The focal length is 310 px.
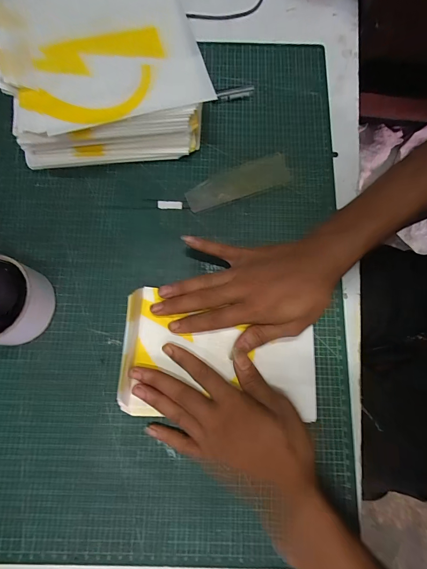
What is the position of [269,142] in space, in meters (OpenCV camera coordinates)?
(0.068, -0.174, 0.382)

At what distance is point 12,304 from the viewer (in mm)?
314

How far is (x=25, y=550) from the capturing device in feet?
0.93

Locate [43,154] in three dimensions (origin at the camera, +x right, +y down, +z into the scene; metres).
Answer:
(-0.194, -0.150, 0.363)

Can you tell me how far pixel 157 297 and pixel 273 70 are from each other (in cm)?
33.4

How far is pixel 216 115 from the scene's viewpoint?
0.39m

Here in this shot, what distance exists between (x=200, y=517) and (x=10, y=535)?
176 mm

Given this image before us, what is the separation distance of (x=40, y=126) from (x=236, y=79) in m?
0.24

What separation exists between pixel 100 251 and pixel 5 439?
209 millimetres

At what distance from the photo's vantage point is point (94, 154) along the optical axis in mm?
366

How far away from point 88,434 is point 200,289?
18.0 cm

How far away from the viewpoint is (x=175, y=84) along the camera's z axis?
327 mm

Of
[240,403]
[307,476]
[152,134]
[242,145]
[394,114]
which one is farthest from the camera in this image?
[394,114]

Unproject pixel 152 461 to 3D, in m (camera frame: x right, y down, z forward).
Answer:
(-0.058, 0.171, 0.297)

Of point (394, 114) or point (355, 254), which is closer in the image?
point (355, 254)

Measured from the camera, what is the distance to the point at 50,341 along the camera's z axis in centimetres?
32.9

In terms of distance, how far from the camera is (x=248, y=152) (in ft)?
1.24

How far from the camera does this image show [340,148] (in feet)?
1.25

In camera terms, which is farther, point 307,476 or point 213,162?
point 213,162

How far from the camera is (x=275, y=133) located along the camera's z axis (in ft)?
1.26

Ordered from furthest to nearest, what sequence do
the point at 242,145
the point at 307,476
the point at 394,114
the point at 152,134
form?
1. the point at 394,114
2. the point at 242,145
3. the point at 152,134
4. the point at 307,476

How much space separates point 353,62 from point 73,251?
43.6 centimetres

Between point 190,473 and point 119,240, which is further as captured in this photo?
point 119,240
